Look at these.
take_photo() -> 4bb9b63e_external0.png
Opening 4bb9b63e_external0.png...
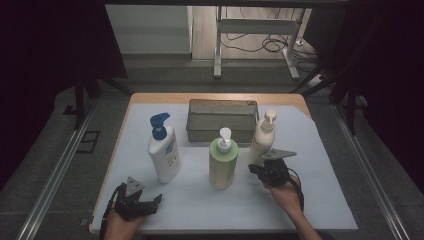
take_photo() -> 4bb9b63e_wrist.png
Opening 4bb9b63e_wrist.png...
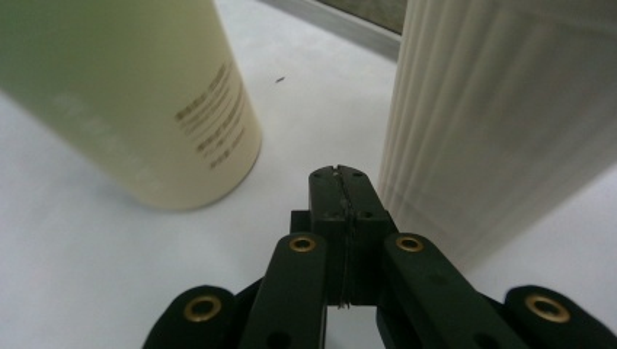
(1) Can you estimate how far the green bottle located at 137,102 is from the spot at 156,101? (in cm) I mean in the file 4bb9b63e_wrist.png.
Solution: 0.6 centimetres
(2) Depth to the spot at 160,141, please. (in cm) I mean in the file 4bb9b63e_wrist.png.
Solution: 11.3 centimetres
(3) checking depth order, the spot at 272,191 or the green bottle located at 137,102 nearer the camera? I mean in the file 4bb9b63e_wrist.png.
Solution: The green bottle located at 137,102
